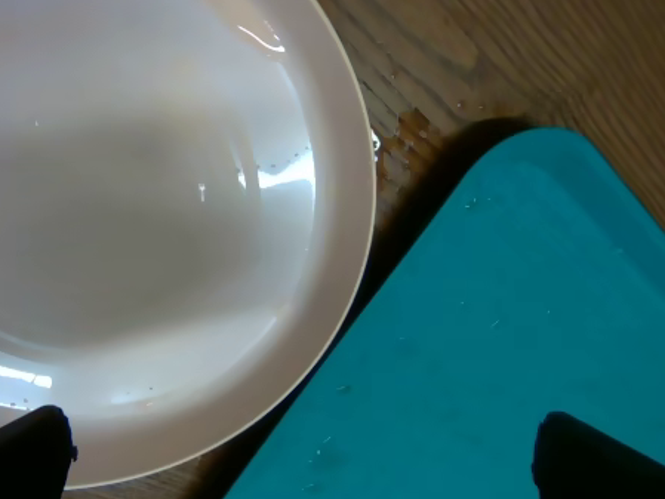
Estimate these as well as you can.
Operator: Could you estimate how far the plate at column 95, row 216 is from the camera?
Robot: 167 mm.
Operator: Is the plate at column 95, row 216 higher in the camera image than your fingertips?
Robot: Yes.
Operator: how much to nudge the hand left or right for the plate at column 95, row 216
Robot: Left 72 mm.
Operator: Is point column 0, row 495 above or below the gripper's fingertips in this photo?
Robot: Below.
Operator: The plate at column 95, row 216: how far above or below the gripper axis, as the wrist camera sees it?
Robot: Up 13 mm.
